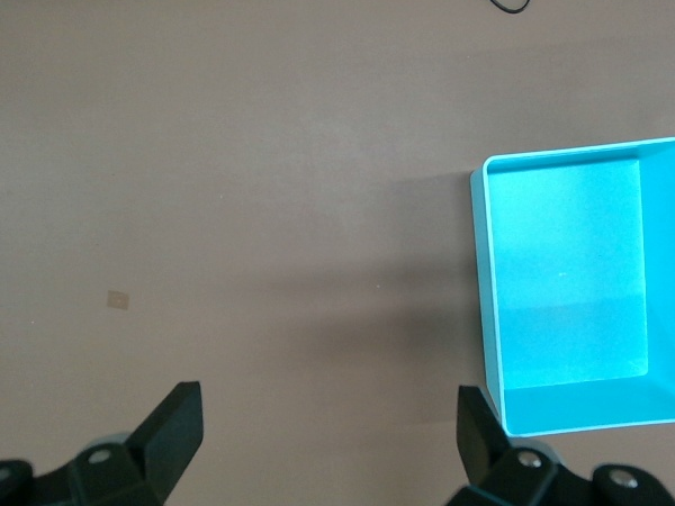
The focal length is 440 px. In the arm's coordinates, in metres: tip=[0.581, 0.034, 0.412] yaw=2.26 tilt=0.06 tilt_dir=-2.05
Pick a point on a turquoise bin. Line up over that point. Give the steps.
Turquoise bin: pixel (484, 292)
Where the gripper would land: (359, 265)
Error right in the picture ≈ 0.155 m
Error up in the picture ≈ -0.032 m
Picture right, in the arm's axes = (cos(yaw), sin(yaw)) = (cos(2.26), sin(2.26)) = (-0.636, 0.772)
Picture up, in the arm's axes = (-sin(yaw), cos(yaw)) = (-0.772, -0.636)
Move = error right × picture right + error up × picture up = 0.155 × (-0.636, 0.772) + (-0.032) × (-0.772, -0.636) = (-0.074, 0.140) m
Target = tip + move = (0.581, 0.034) + (-0.074, 0.140) = (0.507, 0.174) m
Distance to move = √((-0.074)² + 0.140²) = 0.158 m
Already lined up (within 0.02 m)? 0.158 ≥ 0.02, so no
